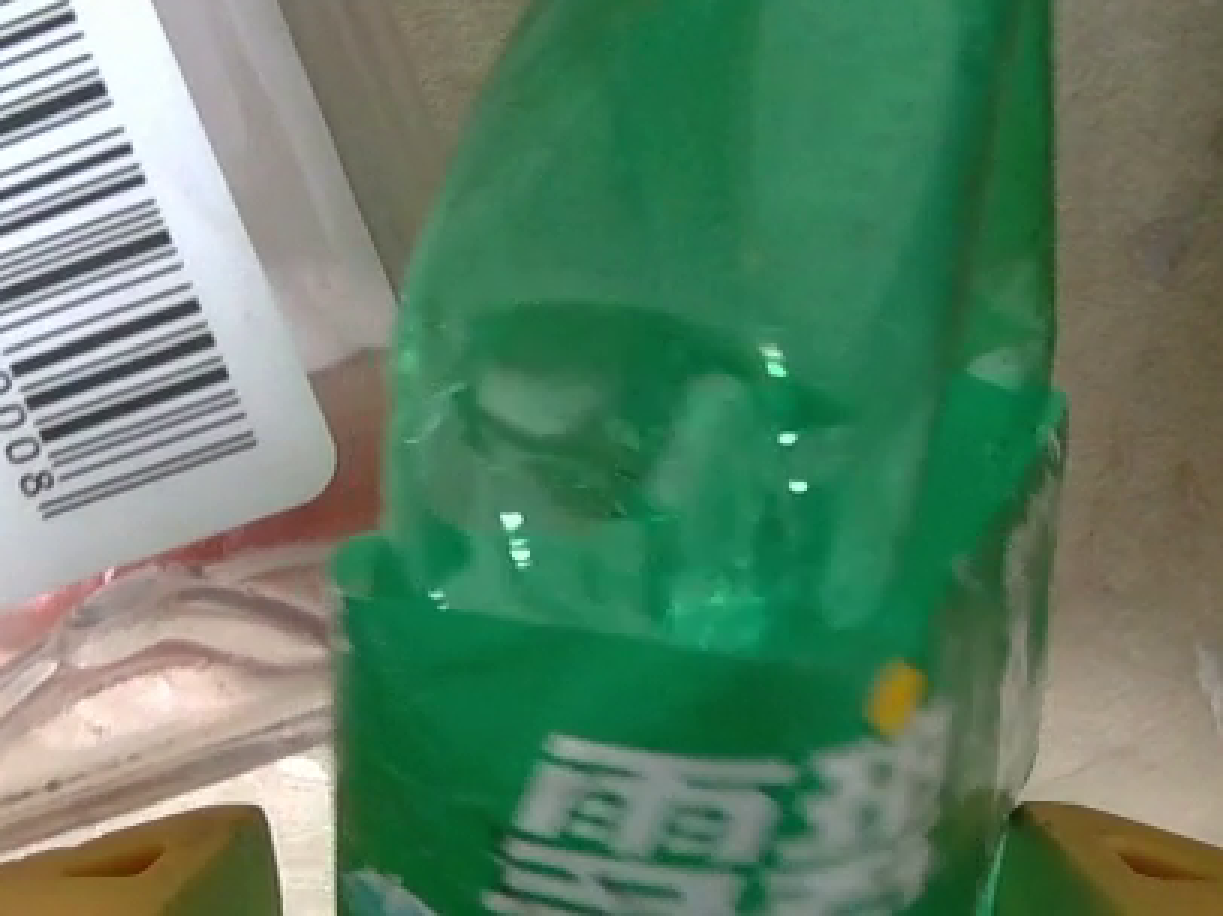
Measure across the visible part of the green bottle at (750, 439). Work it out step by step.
Actual span ~ 3.9 cm
Edges: (389, 405), (1061, 469)
Apparent span = sqrt((1061 - 389)**2 + (469 - 405)**2) = 675 px
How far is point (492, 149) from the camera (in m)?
0.06
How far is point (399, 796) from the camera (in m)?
0.06
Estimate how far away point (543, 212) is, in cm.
6.1
